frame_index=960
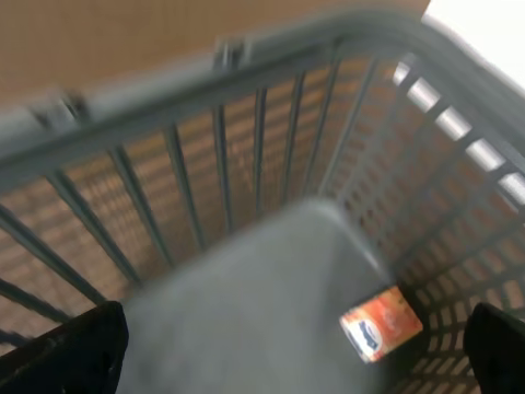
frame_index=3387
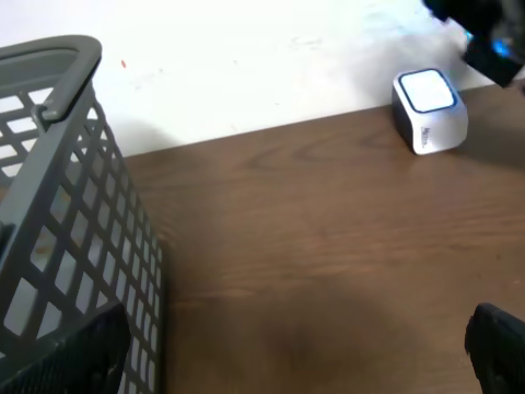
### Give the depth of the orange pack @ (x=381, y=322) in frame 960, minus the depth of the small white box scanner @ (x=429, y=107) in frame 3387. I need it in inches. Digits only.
-5

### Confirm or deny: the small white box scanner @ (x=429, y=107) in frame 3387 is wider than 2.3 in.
yes

